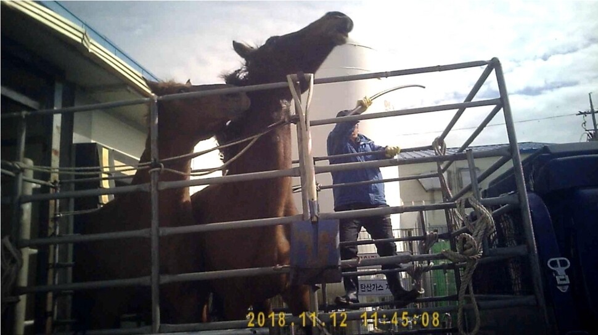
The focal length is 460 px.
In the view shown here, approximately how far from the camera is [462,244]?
249 cm

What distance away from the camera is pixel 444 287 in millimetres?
6504

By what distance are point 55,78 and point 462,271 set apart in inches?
153

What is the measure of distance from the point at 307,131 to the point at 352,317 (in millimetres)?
1015

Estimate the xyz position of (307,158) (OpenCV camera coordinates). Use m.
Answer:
(0.05, -0.05, 2.48)

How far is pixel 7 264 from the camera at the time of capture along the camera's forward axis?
258cm

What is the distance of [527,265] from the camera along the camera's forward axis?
287 centimetres

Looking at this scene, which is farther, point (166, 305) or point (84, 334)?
point (166, 305)

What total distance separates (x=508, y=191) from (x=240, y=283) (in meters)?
2.09

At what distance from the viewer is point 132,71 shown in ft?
13.1

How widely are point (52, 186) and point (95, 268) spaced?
0.72 m

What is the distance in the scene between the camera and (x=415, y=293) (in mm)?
3561

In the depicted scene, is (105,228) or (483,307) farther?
(105,228)

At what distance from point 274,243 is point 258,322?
25.1 inches

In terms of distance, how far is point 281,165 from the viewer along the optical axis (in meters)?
3.30

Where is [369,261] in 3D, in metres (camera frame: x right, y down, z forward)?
(0.38, 0.50, 2.48)

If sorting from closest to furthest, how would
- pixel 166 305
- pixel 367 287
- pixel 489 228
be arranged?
pixel 489 228
pixel 166 305
pixel 367 287

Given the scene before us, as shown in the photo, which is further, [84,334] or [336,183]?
[336,183]

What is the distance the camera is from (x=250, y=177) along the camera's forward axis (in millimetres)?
2557

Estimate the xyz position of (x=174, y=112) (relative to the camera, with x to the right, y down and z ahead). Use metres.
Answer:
(-0.89, -0.39, 3.30)

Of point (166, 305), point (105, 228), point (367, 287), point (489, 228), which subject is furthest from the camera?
point (367, 287)

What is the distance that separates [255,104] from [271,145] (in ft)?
1.14

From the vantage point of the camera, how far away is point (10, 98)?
3402 millimetres
